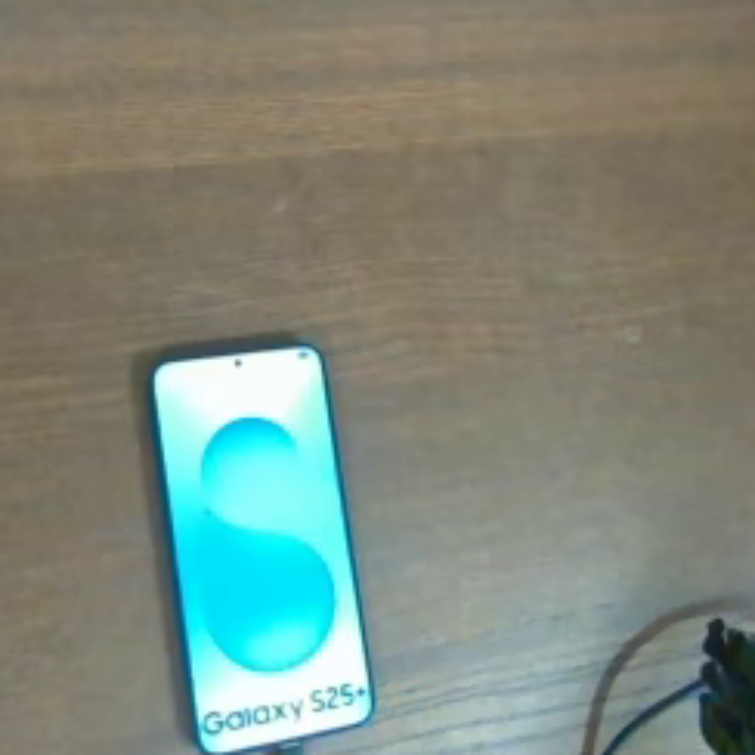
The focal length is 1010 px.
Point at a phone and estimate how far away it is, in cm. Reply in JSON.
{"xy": [267, 595], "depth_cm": 40.7}
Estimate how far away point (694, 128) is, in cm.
51.8
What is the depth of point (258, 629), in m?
0.404
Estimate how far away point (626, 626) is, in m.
0.458
